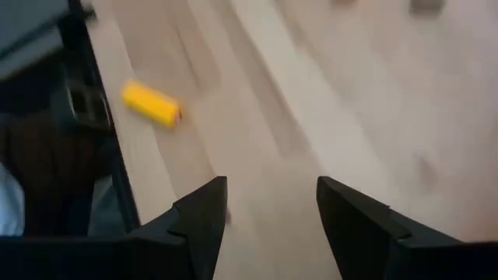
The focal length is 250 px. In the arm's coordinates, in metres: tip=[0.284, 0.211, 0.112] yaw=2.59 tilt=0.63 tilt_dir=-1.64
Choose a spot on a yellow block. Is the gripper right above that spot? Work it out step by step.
Yellow block: at (151, 102)
Spot straight below the gripper: (305, 187)
Offset right in the picture ≈ -0.152 m
Offset up in the picture ≈ 0.087 m
Picture right, in the arm's axes = (cos(yaw), sin(yaw)) = (cos(2.59), sin(2.59)) = (-0.852, 0.524)
Picture up, in the arm's axes = (-sin(yaw), cos(yaw)) = (-0.524, -0.852)
Move = offset right × picture right + offset up × picture up = -0.152 × (-0.852, 0.524) + 0.087 × (-0.524, -0.852) = (0.084, -0.154) m
New position = tip + move = (0.284, 0.211) + (0.084, -0.154) = (0.368, 0.057) m
Distance to move = √(0.084² + (-0.154)²) = 0.175 m
Lined up (within 0.02 m)? 0.175 ≥ 0.02, so no
